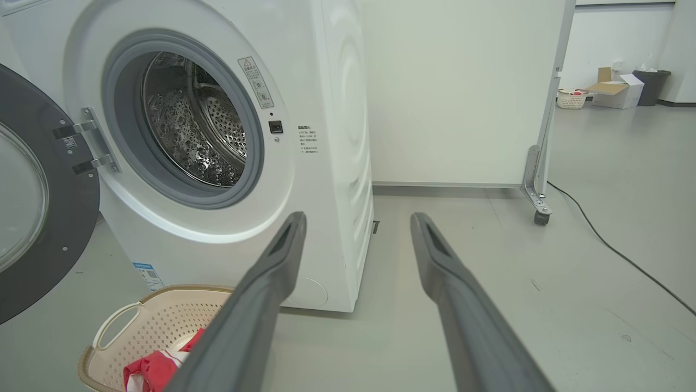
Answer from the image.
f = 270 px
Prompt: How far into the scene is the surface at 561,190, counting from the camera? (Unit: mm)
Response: About 1063 mm from the camera.

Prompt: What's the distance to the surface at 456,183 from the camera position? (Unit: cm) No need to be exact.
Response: It's roughly 103 cm from the lens.

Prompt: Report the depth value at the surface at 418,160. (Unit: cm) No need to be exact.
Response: I'd estimate 101 cm.

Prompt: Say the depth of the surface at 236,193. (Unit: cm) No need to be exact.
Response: About 52 cm from the camera.

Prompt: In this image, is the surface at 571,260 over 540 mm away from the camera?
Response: yep

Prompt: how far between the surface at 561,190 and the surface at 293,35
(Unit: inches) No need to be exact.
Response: 47 in

